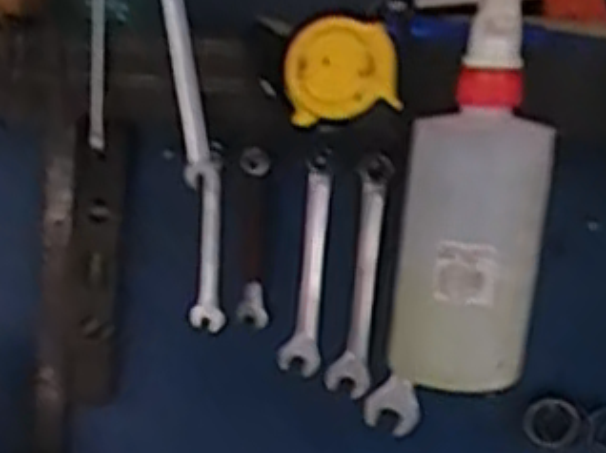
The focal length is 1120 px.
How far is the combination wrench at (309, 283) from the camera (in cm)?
86.4
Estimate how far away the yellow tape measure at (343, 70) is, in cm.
60.2
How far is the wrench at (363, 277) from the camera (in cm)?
85.7
